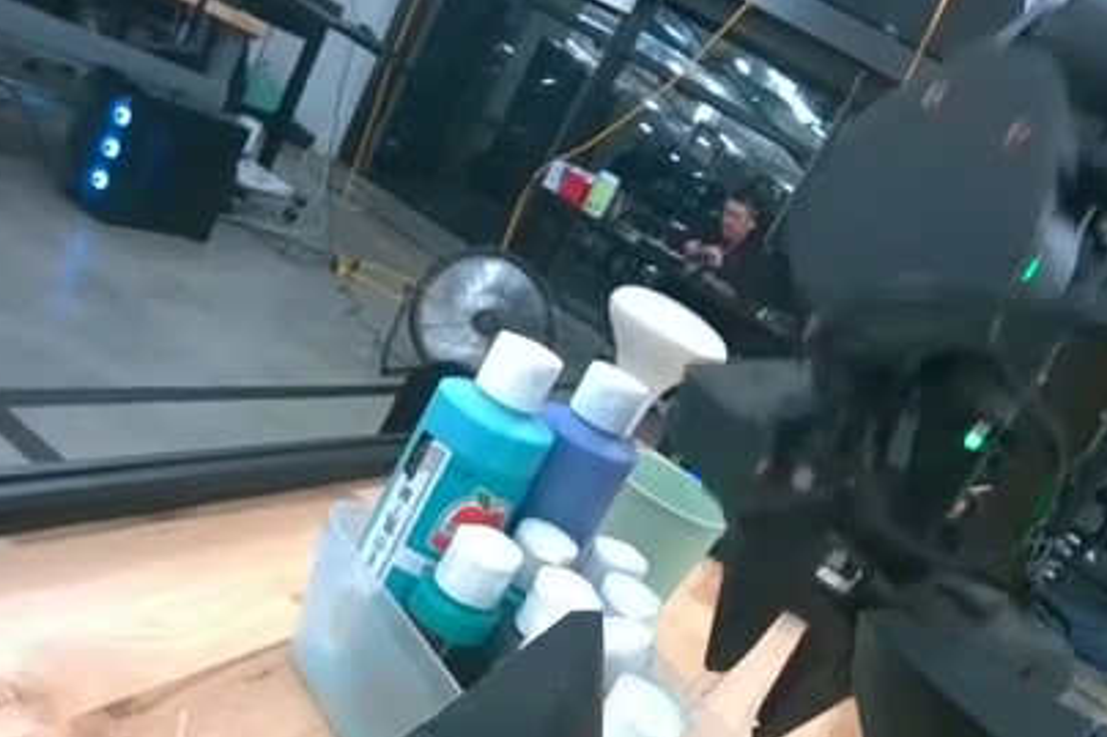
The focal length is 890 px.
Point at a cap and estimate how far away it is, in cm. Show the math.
Location: (521, 365)
Endpoints: (485, 356), (549, 388)
Size in pixels = √((549 − 485)² + (388 − 356)²) = 72 px
True size ≈ 2.7 cm
Distance from the camera = focal length × true size ÷ size in pixels = 890 × 2.7 ÷ 72 = 33.4 cm
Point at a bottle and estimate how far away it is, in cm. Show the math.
Location: (483, 439)
Endpoints: (408, 442), (519, 500)
Size in pixels = √((519 − 408)² + (500 − 442)²) = 125 px
True size ≈ 4.8 cm
Distance from the camera = focal length × true size ÷ size in pixels = 890 × 4.8 ÷ 125 = 34.2 cm
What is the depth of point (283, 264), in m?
3.87
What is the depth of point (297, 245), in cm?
413.2
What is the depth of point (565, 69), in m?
4.53
